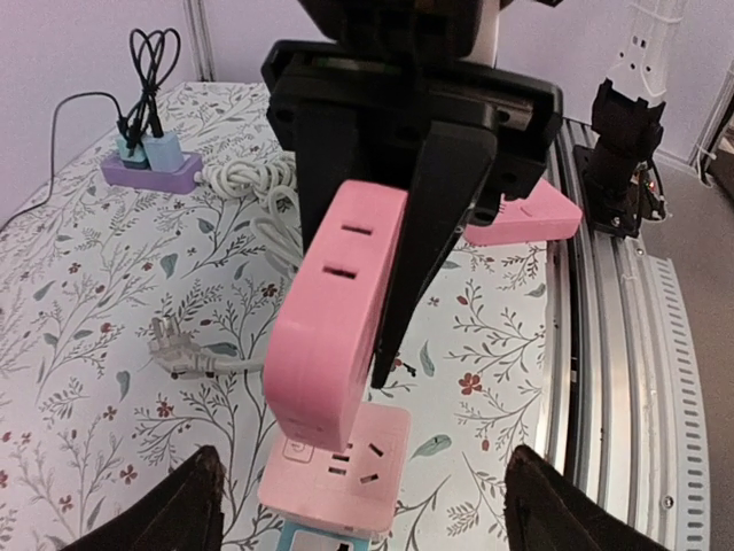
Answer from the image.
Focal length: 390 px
Depth aside, aligning with the plug at (164,154) needs a move of 22.8 centimetres left and 4.1 centimetres up.
The left-right offset of the pink triangular socket block at (544,217) with respect to the end effector is 18.2 centimetres right.
